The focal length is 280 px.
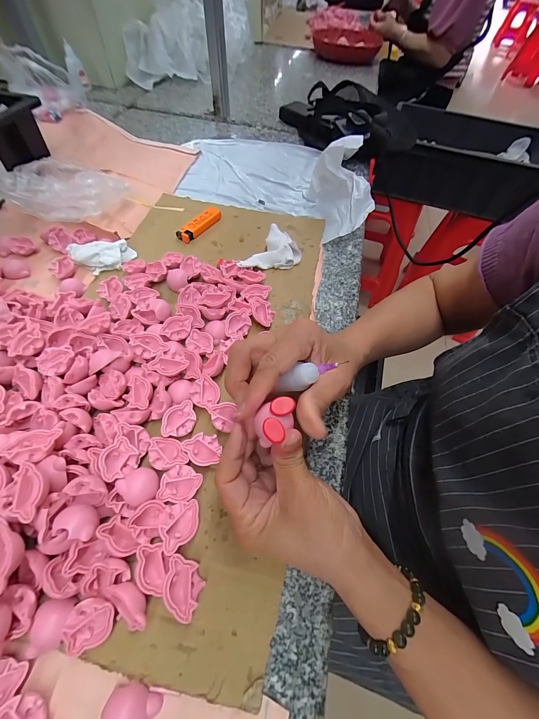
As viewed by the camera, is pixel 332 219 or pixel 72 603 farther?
pixel 332 219

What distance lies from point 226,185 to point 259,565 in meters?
0.564

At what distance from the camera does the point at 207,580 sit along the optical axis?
211mm

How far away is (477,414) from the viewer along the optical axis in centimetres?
21.3

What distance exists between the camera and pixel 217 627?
0.198 metres

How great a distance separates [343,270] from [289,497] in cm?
33.3

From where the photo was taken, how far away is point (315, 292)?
385 millimetres

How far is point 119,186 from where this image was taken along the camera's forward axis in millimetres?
404

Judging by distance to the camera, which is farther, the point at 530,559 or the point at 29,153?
the point at 29,153

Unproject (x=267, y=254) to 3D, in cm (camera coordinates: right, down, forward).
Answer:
(-0.2, -14.6, 39.6)

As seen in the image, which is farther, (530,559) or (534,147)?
(534,147)

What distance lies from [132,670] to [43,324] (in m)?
0.315

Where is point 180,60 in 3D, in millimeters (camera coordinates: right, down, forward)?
(-240, -805, 764)

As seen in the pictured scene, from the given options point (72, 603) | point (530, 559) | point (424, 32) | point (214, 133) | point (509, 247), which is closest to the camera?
point (530, 559)

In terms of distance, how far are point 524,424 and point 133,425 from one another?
291mm

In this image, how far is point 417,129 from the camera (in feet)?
3.551

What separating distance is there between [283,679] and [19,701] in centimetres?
15.9

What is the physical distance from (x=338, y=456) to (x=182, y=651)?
179 millimetres

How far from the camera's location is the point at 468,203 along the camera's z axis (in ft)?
3.184

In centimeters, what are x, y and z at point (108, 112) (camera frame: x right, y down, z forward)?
(-37.8, -58.0, 66.8)

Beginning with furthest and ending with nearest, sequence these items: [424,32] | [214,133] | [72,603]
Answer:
1. [424,32]
2. [214,133]
3. [72,603]

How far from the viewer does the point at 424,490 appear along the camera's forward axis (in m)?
0.265

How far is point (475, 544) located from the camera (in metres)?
0.195
